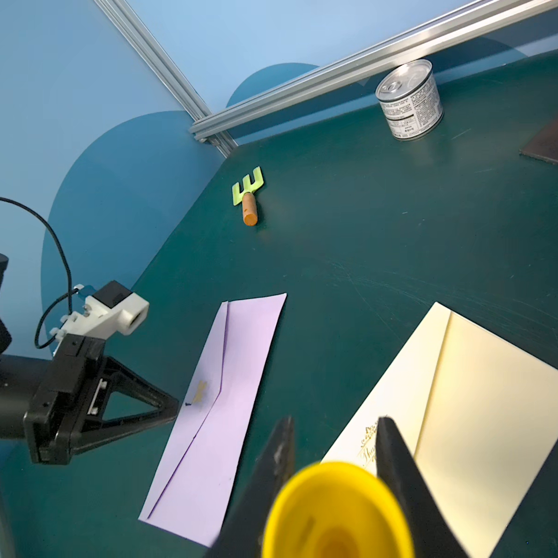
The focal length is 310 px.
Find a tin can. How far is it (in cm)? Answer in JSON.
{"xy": [407, 96], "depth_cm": 40.9}
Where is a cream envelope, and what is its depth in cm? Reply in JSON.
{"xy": [479, 403], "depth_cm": 21.8}
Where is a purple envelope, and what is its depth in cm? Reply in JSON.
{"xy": [187, 498], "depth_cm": 28.9}
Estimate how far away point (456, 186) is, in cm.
35.1
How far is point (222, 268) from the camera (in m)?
0.500
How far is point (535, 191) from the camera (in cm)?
29.6
